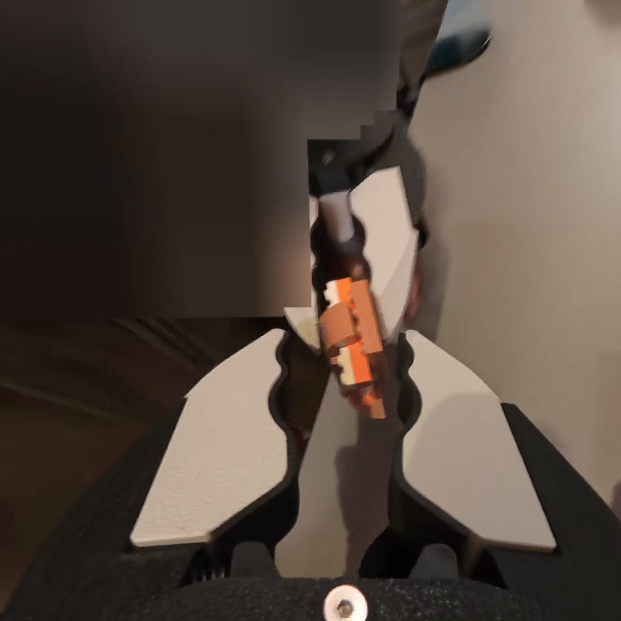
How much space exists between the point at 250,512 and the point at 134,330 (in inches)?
7.20

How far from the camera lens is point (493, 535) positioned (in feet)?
0.182

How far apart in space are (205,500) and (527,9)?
1.750ft

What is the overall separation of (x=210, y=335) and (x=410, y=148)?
0.560ft

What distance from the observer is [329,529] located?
20.9 centimetres

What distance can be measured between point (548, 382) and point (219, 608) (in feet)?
0.684

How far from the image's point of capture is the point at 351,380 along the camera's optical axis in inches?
5.39

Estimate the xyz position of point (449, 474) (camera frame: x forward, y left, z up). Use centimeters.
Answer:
(6.8, -2.9, -3.4)

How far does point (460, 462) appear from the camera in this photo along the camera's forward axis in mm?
70

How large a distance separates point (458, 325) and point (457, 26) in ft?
1.302

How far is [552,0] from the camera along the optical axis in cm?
38.2

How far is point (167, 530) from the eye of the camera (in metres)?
0.061

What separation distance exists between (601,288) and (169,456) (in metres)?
0.246

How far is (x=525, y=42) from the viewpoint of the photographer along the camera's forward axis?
1.211ft

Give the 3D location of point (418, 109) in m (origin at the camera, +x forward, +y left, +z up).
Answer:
(0.403, -0.117, 0.205)

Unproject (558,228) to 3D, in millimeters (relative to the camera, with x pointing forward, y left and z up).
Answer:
(241, -171, 54)

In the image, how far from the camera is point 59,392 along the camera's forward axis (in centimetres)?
18.3

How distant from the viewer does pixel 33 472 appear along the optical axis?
6.51 inches
